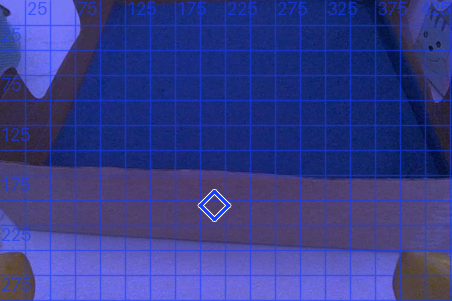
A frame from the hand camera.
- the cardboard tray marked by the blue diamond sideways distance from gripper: right 0.1 cm
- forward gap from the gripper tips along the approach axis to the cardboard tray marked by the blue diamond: 4.1 cm
